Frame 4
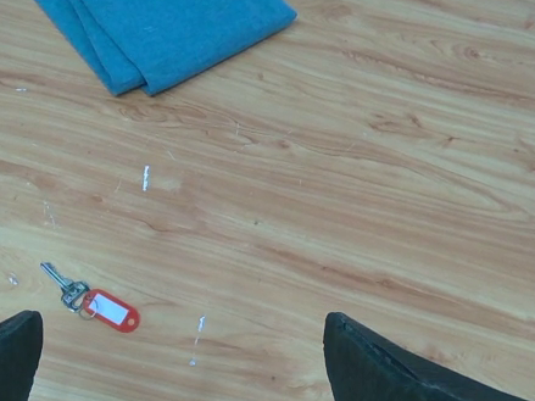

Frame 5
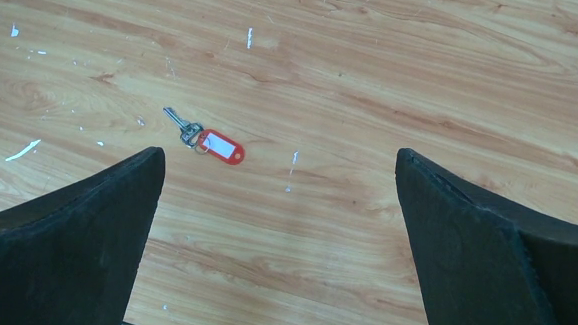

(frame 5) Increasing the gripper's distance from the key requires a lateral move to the right.
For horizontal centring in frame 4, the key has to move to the right.
